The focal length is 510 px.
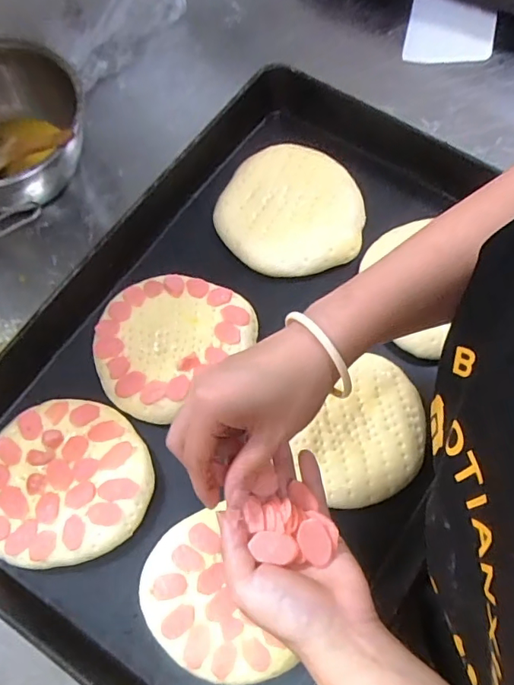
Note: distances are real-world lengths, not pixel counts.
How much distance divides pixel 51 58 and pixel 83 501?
46.8 cm

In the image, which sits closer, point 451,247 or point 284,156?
point 451,247

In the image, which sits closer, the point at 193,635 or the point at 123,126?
the point at 193,635

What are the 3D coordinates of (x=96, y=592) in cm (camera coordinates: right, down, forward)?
(-13.9, 21.6, 40.9)

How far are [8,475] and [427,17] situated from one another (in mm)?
763

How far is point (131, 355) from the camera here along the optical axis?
483mm

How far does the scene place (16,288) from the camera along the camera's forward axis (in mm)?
562

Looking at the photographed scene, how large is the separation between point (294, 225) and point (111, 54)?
1.017 ft

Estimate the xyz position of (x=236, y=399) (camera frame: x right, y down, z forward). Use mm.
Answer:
(-11, 33, 281)

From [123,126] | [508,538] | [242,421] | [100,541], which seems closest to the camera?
[508,538]

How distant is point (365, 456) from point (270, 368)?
202 millimetres

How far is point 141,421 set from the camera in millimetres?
472

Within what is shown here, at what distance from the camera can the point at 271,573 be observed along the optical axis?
27.6cm

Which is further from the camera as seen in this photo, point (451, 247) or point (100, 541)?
point (100, 541)

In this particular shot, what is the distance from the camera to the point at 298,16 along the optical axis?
0.76 metres

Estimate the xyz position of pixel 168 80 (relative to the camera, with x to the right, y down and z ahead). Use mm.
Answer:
(-112, -323, 700)

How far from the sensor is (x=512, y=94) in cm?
68.2

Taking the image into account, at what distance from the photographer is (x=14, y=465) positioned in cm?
43.4

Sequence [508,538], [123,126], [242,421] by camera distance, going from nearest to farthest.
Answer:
[508,538], [242,421], [123,126]

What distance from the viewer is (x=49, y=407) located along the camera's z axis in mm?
462

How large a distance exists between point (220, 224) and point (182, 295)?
0.10 m

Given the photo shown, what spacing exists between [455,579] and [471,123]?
0.58 m

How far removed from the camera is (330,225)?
1.850ft
